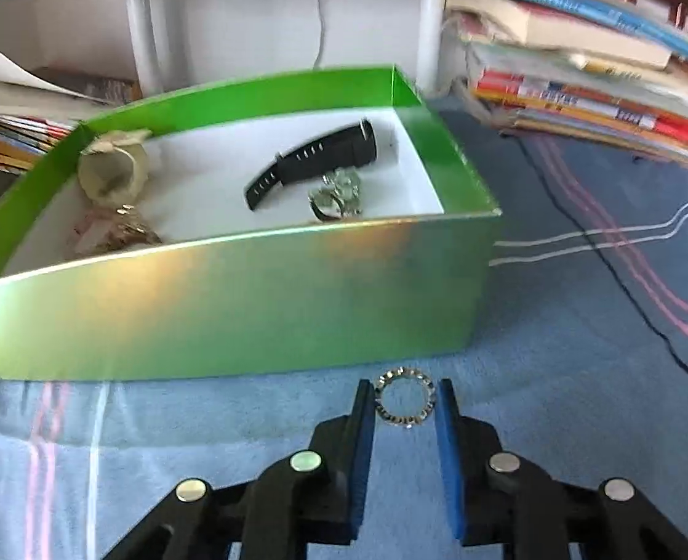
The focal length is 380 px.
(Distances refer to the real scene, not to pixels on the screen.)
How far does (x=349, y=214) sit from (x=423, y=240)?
0.403 feet

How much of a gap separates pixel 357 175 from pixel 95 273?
17.6 centimetres

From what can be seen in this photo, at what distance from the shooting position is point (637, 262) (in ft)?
0.615

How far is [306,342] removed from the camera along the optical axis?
139 mm

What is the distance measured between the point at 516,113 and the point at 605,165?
97mm

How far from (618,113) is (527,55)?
129mm

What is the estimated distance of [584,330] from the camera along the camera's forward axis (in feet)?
0.517

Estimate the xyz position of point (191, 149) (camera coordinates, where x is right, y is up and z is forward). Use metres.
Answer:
(-0.123, 0.102, 0.270)

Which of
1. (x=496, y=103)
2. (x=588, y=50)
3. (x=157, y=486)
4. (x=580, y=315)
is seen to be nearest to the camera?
(x=157, y=486)

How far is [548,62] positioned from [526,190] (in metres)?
0.119

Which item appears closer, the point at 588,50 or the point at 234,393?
the point at 234,393

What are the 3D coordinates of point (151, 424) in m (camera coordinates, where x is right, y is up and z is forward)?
(-0.087, -0.061, 0.141)

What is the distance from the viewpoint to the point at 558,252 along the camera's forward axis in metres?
0.198

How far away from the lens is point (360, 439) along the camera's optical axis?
9.0 cm

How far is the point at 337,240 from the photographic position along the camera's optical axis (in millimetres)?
107

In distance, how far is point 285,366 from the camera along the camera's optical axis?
150mm

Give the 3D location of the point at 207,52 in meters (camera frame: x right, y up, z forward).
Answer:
(-0.194, 0.302, 0.418)

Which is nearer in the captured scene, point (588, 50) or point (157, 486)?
point (157, 486)

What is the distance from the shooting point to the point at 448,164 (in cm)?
15.0

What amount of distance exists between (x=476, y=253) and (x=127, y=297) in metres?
0.118

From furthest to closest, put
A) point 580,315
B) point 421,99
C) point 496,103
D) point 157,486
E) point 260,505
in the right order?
point 496,103
point 421,99
point 580,315
point 157,486
point 260,505

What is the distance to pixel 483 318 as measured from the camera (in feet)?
0.554

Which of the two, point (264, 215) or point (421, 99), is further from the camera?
point (264, 215)
